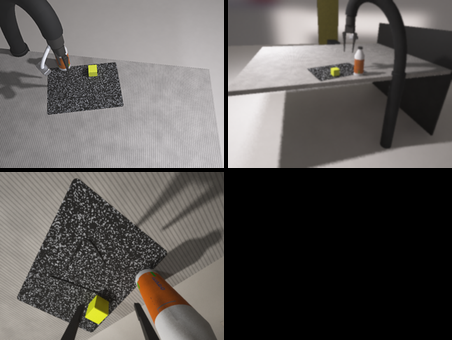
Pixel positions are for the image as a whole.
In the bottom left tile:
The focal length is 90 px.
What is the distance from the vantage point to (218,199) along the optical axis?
0.170 meters

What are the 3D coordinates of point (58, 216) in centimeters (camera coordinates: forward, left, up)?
(17.7, 11.1, 8.1)

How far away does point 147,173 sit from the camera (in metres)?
0.156

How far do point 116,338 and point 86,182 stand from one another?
5.574 feet

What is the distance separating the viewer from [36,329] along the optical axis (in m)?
0.280

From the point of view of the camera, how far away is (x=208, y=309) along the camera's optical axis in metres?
1.060

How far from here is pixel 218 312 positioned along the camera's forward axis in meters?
1.074

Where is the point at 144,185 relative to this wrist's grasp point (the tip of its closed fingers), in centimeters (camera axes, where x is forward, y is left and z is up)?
(7.0, -6.4, 18.6)

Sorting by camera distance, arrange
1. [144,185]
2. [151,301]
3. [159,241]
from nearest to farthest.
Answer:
[151,301] < [144,185] < [159,241]

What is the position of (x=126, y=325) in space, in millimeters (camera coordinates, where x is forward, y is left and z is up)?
(1137, -197, -922)

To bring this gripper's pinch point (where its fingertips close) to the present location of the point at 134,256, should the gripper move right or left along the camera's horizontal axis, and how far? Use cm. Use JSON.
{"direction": "right", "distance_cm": 5.5}

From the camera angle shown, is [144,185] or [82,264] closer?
[144,185]

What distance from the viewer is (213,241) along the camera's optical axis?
0.195m

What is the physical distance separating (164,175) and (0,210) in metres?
0.327

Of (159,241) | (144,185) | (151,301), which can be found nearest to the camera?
(151,301)

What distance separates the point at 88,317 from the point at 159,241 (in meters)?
0.248

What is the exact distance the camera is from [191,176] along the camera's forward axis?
15.8 cm

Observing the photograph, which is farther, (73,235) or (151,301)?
(73,235)

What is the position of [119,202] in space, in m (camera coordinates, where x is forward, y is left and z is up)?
(0.170, -0.015, 0.106)

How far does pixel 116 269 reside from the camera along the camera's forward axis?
0.215 m

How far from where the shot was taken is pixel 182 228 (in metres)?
0.186

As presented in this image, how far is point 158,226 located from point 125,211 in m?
0.079

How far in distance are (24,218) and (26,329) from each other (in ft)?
1.139

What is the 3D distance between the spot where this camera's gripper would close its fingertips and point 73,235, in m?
0.160

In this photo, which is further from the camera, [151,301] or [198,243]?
[198,243]

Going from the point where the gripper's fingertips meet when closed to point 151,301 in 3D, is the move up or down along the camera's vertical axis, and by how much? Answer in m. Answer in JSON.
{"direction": "down", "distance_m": 0.022}

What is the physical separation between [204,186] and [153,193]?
0.096m
